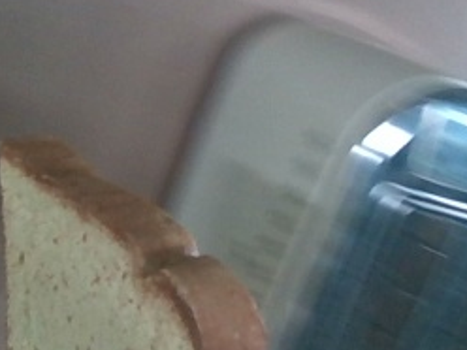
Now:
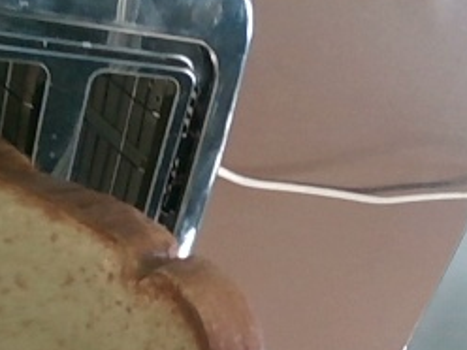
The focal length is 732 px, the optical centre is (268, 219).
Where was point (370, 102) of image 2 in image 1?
out of view
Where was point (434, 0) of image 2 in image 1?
out of view
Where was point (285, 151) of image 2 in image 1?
out of view
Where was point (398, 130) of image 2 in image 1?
out of view
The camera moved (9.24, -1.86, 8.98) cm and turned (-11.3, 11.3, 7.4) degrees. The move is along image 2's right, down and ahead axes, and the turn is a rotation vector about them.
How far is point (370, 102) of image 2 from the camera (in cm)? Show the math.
Match in image 1: out of view, so can't triangulate
Depth ≈ 63.5 cm
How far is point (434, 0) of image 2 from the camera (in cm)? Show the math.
Match in image 1: out of view, so can't triangulate
Depth ≈ 61.8 cm
